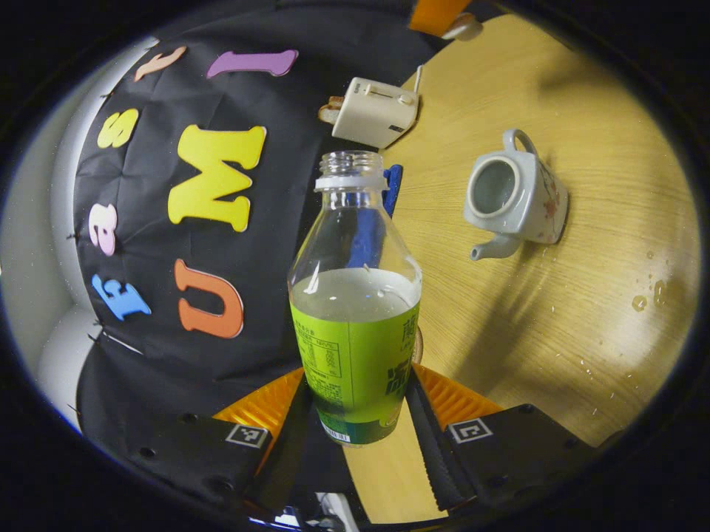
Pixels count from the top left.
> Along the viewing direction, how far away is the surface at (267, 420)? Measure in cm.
7.5 cm
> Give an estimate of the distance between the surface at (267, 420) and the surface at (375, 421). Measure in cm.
6.4 cm
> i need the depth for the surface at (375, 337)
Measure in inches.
3.4 in
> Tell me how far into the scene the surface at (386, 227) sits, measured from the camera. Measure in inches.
3.9 in
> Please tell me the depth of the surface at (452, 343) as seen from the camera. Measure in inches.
8.9 in
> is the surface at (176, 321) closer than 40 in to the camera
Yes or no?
yes
